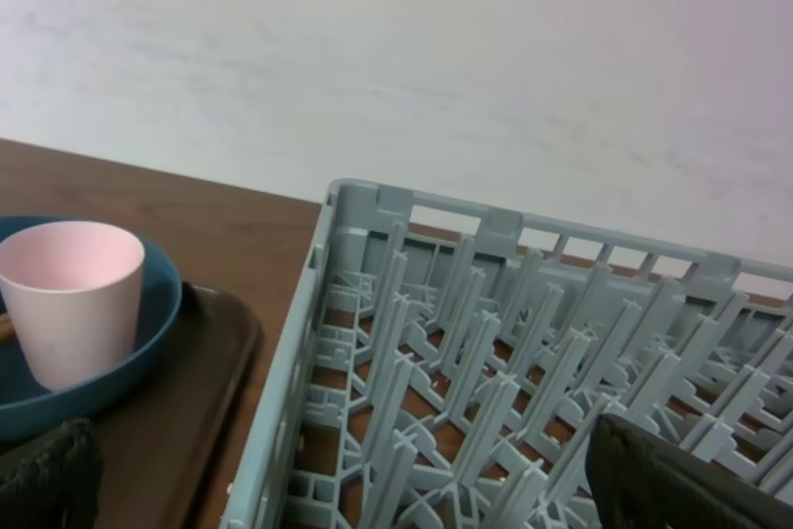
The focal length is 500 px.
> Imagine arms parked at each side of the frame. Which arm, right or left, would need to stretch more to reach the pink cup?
Right
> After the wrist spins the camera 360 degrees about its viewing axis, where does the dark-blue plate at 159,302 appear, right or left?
Left
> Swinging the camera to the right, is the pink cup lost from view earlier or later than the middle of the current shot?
Earlier
